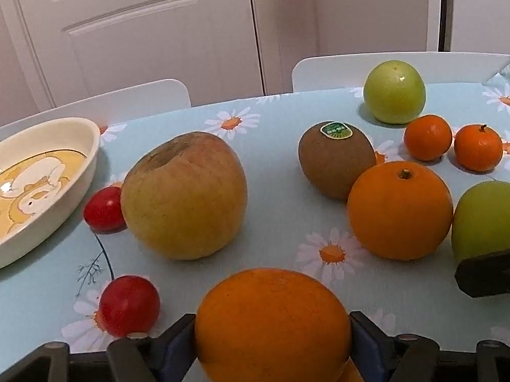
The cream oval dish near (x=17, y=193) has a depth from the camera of 29.2 centimetres.
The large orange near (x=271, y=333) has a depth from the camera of 11.8 centimetres.
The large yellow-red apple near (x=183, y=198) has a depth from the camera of 17.8 centimetres.
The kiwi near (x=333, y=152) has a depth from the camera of 22.6 centimetres.
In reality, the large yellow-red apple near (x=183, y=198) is 6.8 centimetres wide.
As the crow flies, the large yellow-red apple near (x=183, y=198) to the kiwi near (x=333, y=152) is 9.9 centimetres.
